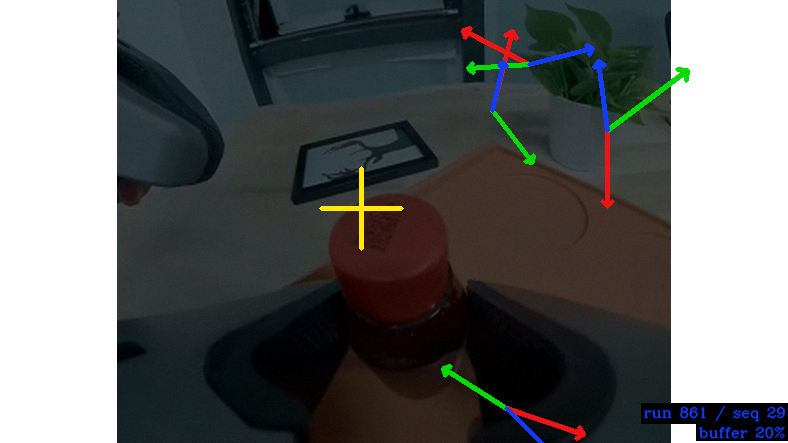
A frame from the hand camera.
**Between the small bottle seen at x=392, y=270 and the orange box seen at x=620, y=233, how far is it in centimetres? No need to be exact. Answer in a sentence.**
It's about 16 centimeters.

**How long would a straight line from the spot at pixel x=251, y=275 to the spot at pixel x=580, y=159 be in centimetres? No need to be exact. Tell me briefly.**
About 41 centimeters, straight-line.

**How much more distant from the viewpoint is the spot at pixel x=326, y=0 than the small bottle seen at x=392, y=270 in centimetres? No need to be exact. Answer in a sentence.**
The spot at pixel x=326, y=0 is farther by 73 centimeters.

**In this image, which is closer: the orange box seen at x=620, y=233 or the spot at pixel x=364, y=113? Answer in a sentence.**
The orange box seen at x=620, y=233 is nearer the lens.

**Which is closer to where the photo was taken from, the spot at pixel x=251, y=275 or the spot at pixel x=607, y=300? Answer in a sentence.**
Pretty sure it's the spot at pixel x=607, y=300.

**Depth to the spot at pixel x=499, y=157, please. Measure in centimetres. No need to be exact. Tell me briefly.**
Close to 21 centimeters.

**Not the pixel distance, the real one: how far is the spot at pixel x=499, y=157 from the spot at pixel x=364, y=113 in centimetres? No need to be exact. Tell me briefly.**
Somewhere around 41 centimeters.

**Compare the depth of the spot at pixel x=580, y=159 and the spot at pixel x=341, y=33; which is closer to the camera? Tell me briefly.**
The spot at pixel x=580, y=159, it seems.

